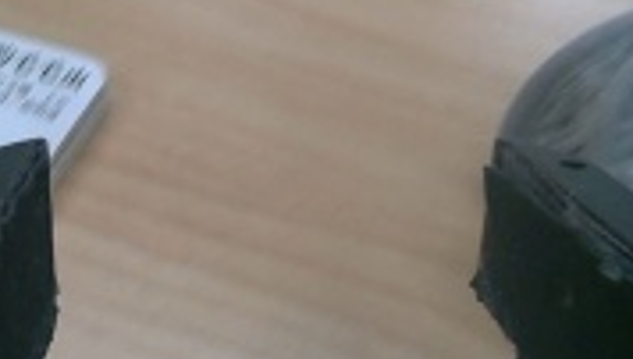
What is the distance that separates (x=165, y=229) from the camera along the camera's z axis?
19.5 cm

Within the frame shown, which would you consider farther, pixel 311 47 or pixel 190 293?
pixel 311 47

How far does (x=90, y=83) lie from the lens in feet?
0.690

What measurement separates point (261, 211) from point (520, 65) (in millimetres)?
98

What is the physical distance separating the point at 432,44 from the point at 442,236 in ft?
0.244

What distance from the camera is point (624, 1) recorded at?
270mm

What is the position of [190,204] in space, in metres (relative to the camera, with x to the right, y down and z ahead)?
(-0.033, 0.006, 0.201)

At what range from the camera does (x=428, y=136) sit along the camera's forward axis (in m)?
0.223

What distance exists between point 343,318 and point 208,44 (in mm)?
103

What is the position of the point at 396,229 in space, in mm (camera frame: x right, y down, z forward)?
(19, 12, 201)

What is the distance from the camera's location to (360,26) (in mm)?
252

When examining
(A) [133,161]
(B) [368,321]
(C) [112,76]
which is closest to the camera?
(B) [368,321]

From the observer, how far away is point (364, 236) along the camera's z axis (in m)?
0.199

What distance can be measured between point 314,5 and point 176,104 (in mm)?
64

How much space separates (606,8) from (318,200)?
0.418 feet

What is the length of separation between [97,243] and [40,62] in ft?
0.197

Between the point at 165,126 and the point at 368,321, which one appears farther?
the point at 165,126

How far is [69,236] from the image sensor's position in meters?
0.191

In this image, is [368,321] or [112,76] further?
[112,76]

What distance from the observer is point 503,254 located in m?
0.099

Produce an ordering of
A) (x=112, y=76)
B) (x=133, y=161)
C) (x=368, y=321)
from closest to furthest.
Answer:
1. (x=368, y=321)
2. (x=133, y=161)
3. (x=112, y=76)

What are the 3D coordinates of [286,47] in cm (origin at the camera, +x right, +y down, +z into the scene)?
(-1.0, -4.1, 24.3)

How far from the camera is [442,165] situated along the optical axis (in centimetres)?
21.7
